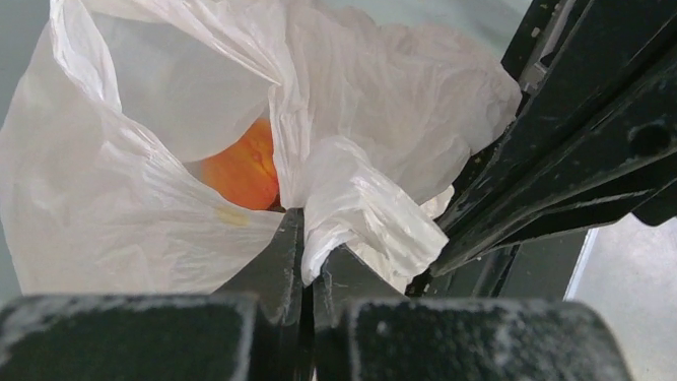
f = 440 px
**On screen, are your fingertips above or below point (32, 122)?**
below

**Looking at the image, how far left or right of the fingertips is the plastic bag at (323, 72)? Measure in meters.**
right by 0.005 m

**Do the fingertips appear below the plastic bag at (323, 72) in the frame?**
yes

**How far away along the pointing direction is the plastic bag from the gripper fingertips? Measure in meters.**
0.069 m

